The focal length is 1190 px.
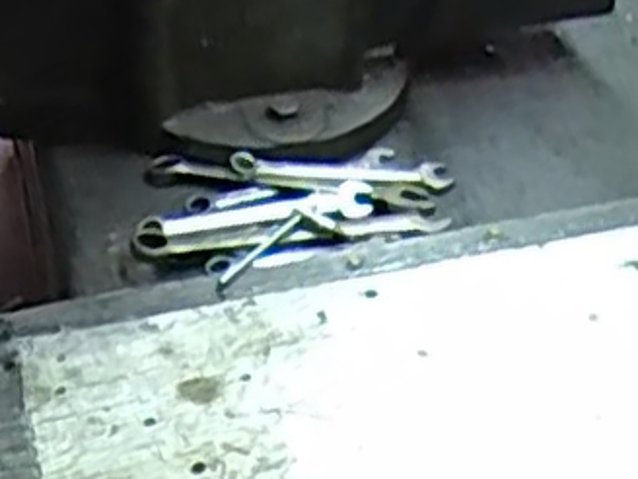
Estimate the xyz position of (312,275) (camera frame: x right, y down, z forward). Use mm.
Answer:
(-5, 25, 819)

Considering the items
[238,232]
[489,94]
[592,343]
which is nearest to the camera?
[592,343]

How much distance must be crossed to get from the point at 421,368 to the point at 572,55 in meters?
0.47

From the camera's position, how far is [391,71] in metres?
1.01

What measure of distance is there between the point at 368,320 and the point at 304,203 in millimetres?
140

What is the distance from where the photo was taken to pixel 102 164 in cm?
91.7

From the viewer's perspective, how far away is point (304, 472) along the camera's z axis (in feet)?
2.24

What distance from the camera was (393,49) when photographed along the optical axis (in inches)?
40.30

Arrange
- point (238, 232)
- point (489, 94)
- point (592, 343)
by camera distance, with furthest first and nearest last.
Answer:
point (489, 94)
point (238, 232)
point (592, 343)

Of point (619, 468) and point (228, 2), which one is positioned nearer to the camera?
point (619, 468)

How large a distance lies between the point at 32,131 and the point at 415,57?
1.103 feet

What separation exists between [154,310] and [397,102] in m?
0.32

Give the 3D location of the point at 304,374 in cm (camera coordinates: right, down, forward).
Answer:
(-0.9, 8.4, 74.3)

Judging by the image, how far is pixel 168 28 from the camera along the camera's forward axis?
34.93 inches

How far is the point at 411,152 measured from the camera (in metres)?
0.96

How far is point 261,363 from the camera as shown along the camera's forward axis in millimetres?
747

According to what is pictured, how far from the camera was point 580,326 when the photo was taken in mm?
781

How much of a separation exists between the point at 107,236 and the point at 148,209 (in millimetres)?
45

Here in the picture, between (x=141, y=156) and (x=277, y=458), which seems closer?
(x=277, y=458)

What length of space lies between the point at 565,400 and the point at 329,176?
268mm

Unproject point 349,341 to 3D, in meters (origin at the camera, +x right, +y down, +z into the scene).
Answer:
(0.019, 0.065, 0.766)

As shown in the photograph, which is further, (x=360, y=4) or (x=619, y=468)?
(x=360, y=4)

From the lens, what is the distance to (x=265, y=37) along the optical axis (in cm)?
92.2
